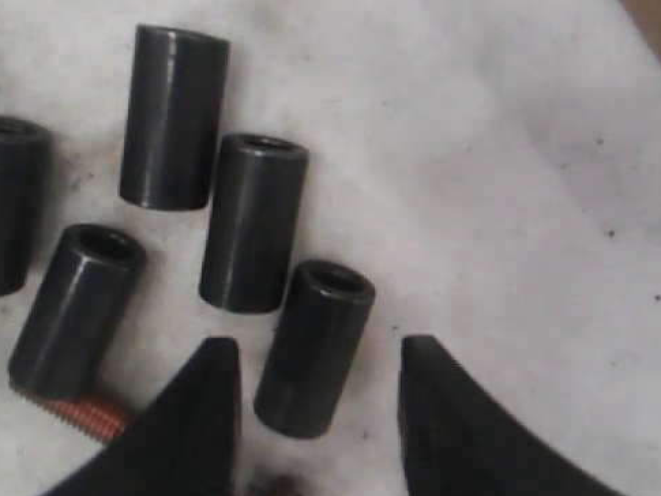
[request] Find the distance between the point at (325, 181) and the camera.
[reply] 14.3 cm.
[request] For this image, determine the depth of the point at (177, 419).
[reply] 8.8 cm.
[request] The point at (164, 466) or the point at (322, 311): which one is nearer the camera?
[reply] The point at (164, 466).
[request] In this picture, how far from the camera is the point at (101, 333)?
[reply] 14.2 cm.
[request] Between the point at (177, 419) and the point at (322, 311), how far is it?
[reply] 5.2 cm.
